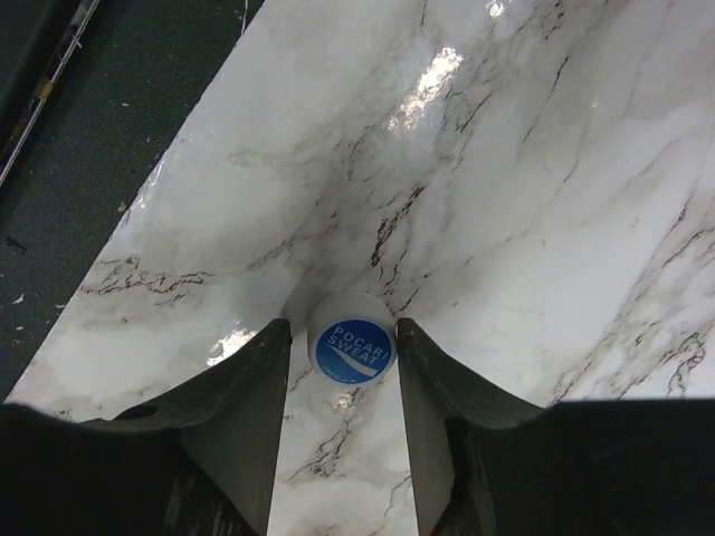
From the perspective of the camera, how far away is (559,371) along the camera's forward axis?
0.17 metres

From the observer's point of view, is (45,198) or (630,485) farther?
(45,198)

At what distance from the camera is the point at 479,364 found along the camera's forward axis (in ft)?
0.55

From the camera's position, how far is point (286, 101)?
125mm

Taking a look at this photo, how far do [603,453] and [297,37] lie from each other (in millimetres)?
121

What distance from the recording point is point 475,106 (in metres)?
0.13

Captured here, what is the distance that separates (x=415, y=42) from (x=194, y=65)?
2.42 inches

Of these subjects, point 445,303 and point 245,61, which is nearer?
point 245,61

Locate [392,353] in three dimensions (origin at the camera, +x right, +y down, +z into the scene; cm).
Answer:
(1.0, 2.7, 14.0)

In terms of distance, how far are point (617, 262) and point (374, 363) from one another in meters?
0.09

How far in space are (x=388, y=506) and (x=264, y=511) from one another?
4.18 inches

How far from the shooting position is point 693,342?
6.75 inches

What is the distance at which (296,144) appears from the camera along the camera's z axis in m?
0.13

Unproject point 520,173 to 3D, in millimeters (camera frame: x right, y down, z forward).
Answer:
(51, -31, 139)

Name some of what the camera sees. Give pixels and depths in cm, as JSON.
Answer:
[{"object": "small blue-topped white plastic cap", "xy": [352, 352], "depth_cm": 13.9}, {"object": "marble worktop", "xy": [503, 168], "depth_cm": 13.8}]

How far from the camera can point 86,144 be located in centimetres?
12.7

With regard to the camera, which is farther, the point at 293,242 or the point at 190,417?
the point at 293,242

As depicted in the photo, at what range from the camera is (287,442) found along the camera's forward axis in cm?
17.3
